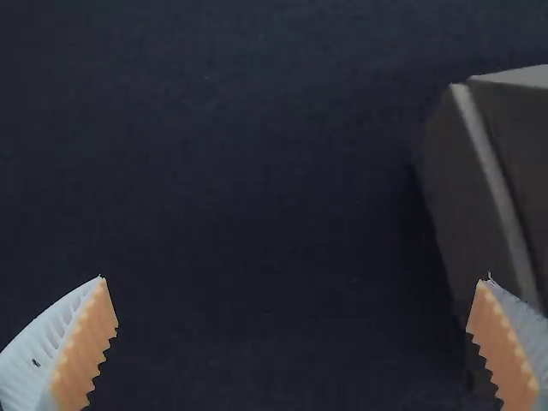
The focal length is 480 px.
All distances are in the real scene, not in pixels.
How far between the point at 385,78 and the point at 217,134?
9.2cm

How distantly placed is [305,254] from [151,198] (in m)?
0.083

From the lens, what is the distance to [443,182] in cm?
18.3

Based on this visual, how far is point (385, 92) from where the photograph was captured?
0.770 ft

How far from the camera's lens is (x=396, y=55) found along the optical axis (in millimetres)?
238

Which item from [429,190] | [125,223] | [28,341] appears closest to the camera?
[28,341]

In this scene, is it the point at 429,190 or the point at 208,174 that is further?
the point at 208,174

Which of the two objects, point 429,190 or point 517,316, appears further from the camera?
point 429,190

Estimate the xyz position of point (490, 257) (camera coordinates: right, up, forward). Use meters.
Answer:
(0.068, -0.015, 0.151)

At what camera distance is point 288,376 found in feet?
0.706

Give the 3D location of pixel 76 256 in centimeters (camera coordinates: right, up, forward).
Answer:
(-11.8, -2.3, 22.9)

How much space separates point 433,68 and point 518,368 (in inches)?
7.27

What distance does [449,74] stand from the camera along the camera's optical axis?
23.5 cm

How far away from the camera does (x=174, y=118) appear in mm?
238

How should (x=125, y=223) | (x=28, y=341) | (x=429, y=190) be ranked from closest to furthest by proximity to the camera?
(x=28, y=341)
(x=429, y=190)
(x=125, y=223)

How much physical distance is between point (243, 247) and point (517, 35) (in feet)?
0.669

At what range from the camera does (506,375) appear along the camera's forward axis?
0.328 ft

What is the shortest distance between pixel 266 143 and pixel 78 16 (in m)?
0.163

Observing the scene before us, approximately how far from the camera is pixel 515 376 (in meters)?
0.095

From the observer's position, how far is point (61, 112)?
0.243m

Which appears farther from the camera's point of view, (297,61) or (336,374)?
(297,61)

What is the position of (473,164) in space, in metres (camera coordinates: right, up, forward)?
(0.059, 0.016, 0.146)

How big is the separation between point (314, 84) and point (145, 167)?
3.84 inches
